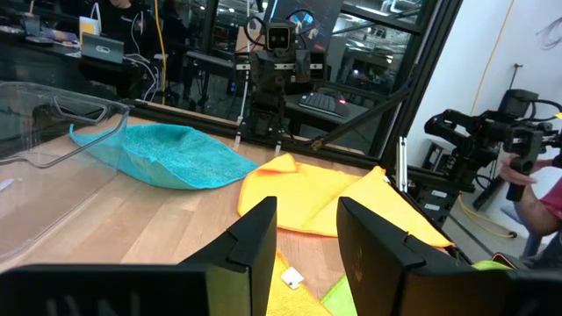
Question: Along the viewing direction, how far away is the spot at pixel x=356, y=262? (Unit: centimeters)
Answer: It's 9.0 centimeters away.

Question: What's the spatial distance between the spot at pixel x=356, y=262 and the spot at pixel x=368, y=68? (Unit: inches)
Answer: 112.4 inches or so.

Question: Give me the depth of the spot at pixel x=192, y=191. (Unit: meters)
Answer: I'd estimate 0.448 meters.

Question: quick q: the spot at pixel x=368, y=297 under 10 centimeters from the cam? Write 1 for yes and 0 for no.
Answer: 1

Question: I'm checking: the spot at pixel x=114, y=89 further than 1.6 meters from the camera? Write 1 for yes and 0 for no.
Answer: 1

